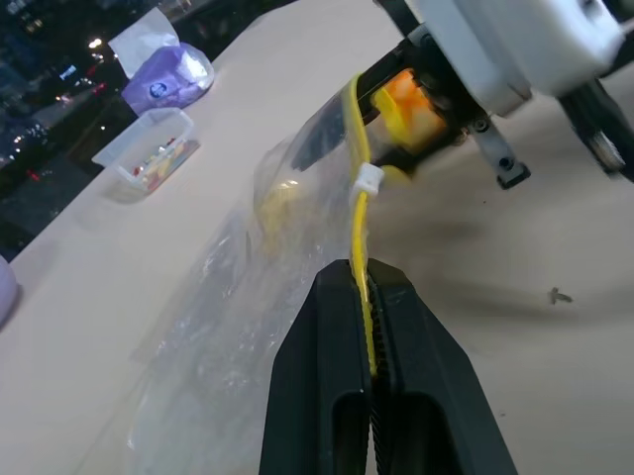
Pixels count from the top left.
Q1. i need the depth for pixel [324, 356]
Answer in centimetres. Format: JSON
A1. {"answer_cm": 6.3}

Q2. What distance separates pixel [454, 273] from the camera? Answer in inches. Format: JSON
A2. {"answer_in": 7.1}

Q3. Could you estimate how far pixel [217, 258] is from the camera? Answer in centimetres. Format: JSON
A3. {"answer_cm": 27.4}

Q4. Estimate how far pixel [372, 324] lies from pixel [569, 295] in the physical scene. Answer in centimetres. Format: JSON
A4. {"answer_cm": 11.7}

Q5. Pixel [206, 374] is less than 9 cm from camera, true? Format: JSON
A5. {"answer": false}

